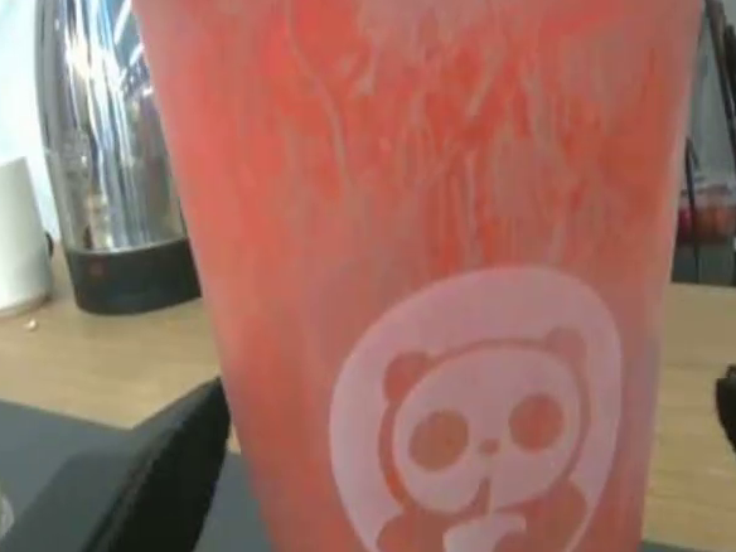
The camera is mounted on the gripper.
Input: What distance separates the cup at column 446, row 314 from the camera? Give it in m.
Output: ~0.066 metres
Input: Tell me the distance from the viewpoint to pixel column 359, row 454. Give it in m.
Output: ~0.074 metres
Input: Tell me the distance between the cup at column 446, row 314 and pixel column 480, row 287. Give it in m.
Output: ~0.004 metres
Input: Report the depth value at pixel column 85, row 37. Give it in m.
Output: ~0.500 metres
Input: Please give distance of pixel column 85, row 37 from pixel column 359, row 454. Give it in m.
Output: ~0.502 metres
Input: How far is pixel column 453, row 169 from where the picture was taken? Give it in m.
Output: ~0.061 metres
Input: Find the distance between pixel column 398, row 252 and pixel column 179, row 291. Give it in m.
Output: ~0.504 metres
Input: Hey, which is nearer the camera, pixel column 179, row 291 or pixel column 453, row 24?
Output: Pixel column 453, row 24
